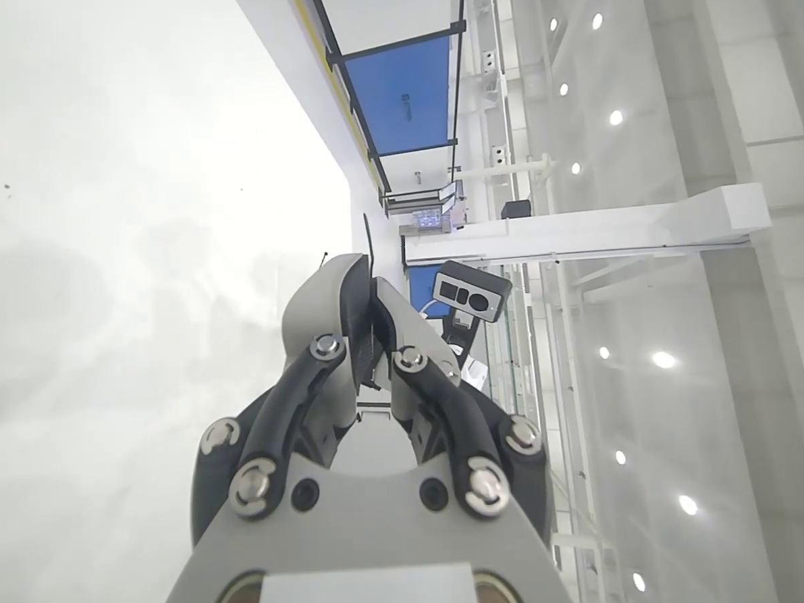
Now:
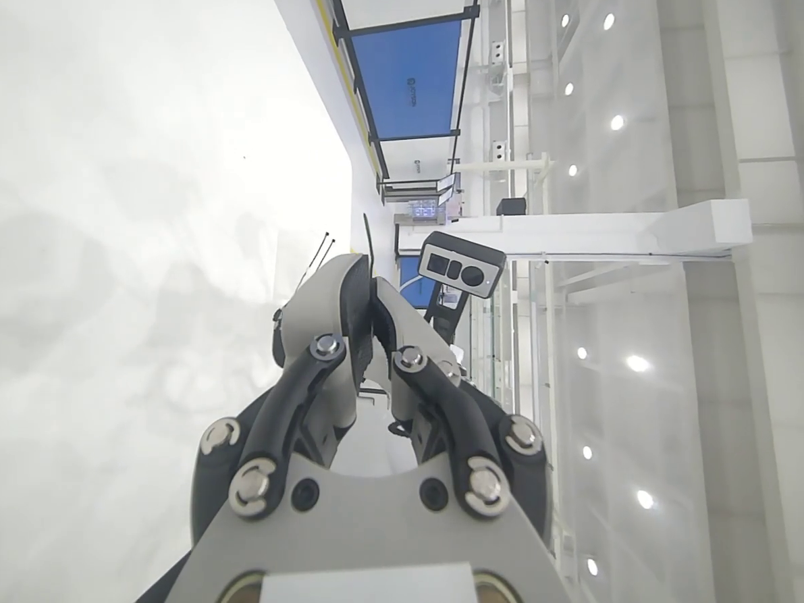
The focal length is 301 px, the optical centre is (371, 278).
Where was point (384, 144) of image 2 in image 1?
[383, 159]
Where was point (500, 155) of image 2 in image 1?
[500, 160]
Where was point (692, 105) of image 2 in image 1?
[690, 94]
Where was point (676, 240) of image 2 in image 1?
[690, 230]
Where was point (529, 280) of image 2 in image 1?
[541, 281]
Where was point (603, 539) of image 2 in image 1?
[647, 551]
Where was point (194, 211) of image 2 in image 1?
[199, 243]
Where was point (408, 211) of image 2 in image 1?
[413, 222]
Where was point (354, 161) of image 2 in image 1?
[352, 178]
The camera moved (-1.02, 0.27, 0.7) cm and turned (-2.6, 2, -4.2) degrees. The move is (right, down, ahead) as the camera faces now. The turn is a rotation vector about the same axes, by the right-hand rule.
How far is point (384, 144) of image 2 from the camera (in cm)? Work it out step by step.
Match in image 1: (383, 159)
Lens distortion: small
With the camera's turn undone = (383, 159) rotated by (2.6, -2, 4.2) degrees = (382, 144)
Parallax in x = 382 - 384 = -2 px, too small to triangulate
Depth ≈ 328.1 cm
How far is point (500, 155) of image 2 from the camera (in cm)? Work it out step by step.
Match in image 1: (500, 160)
Lens distortion: small
With the camera's turn undone = (500, 160) rotated by (2.6, -2, 4.2) degrees = (499, 155)
Parallax in x = 499 - 500 = -1 px, too small to triangulate
Depth ≈ 463.2 cm
